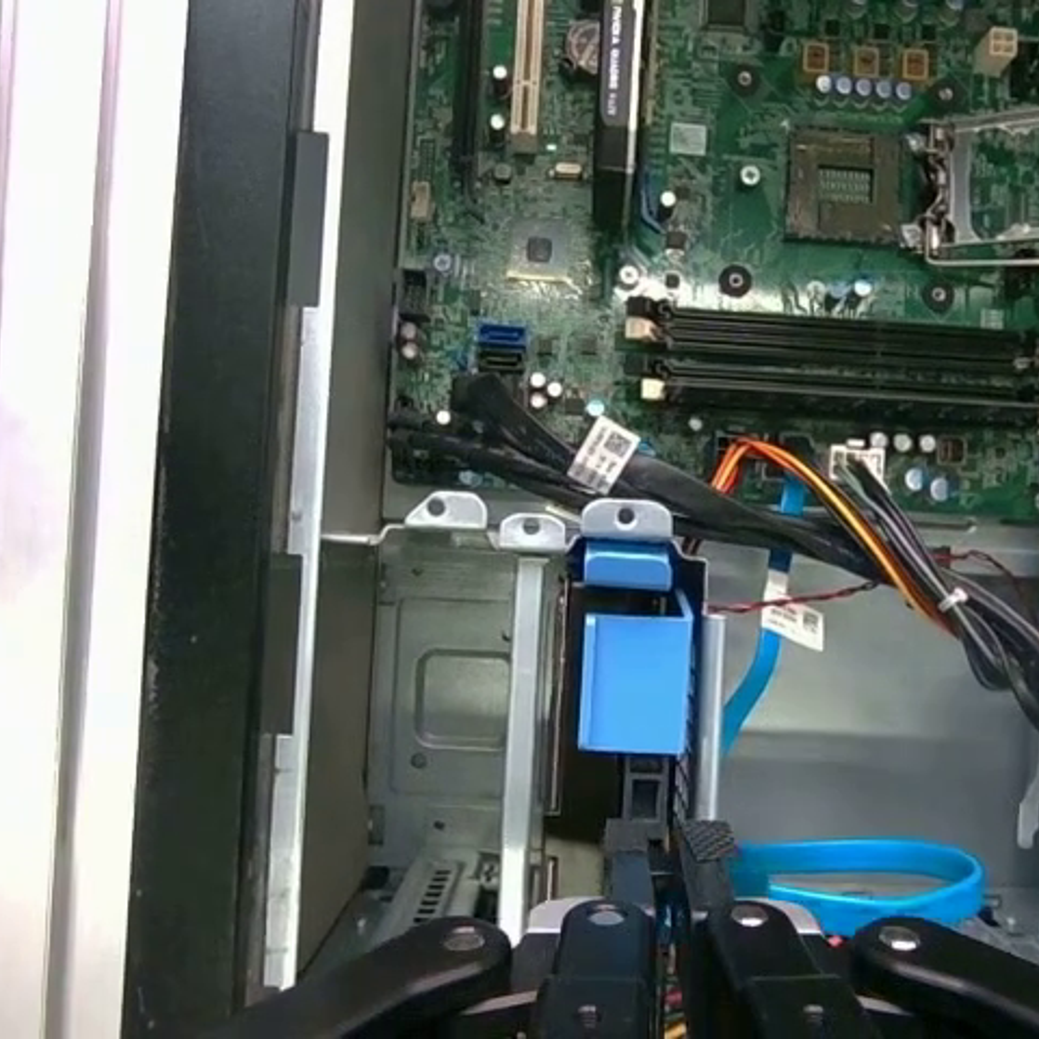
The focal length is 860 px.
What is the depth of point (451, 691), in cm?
31.5
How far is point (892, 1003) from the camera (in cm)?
10.7
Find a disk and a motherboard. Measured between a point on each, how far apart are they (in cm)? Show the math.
Disk: at (633, 674), depth: about 16.4 cm
Motherboard: at (786, 217), depth: about 31.0 cm
Offset in the image plane: about 15.3 cm
Depth offset = 31.0 - 16.4 = 14.6 cm
Straight-line distance = sqrt(offset in the image plane^2 + depth offset^2) = sqrt(15.3^2 + 14.6^2) = 21.1 cm
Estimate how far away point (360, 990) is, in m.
0.096
